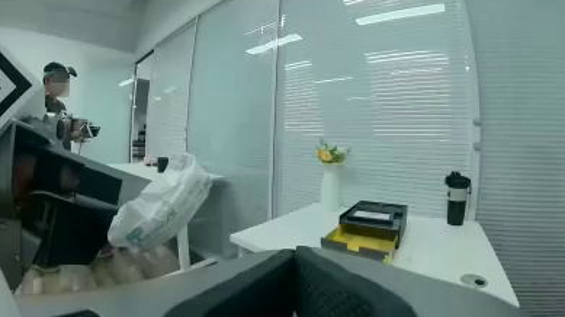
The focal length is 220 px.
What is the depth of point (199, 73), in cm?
191.3
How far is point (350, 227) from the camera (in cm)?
69.0
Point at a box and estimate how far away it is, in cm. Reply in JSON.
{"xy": [369, 231], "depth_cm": 66.0}
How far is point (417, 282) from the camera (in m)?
0.067
